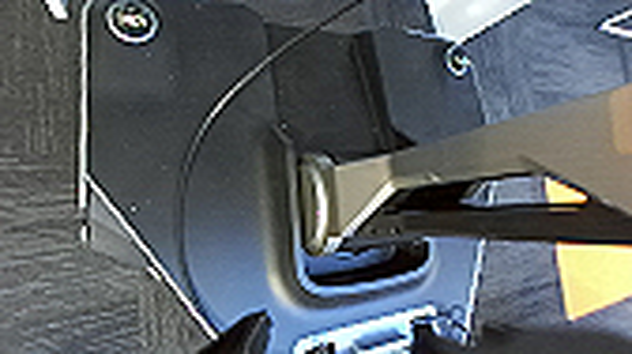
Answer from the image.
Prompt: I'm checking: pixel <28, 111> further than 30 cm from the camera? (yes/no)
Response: Yes.

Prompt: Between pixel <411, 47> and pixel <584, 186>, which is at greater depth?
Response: pixel <411, 47>

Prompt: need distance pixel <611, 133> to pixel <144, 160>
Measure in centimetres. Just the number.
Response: 41.3

